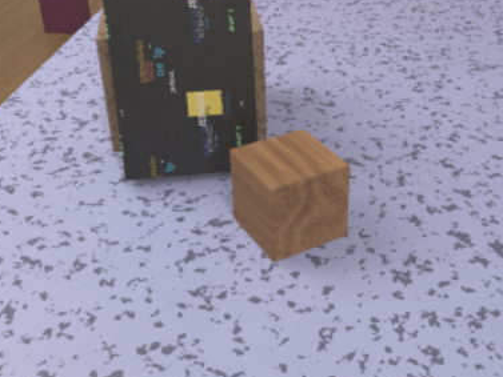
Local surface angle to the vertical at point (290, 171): 90 degrees
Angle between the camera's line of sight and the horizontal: 33 degrees
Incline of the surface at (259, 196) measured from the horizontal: 90 degrees
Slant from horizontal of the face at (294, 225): 90 degrees
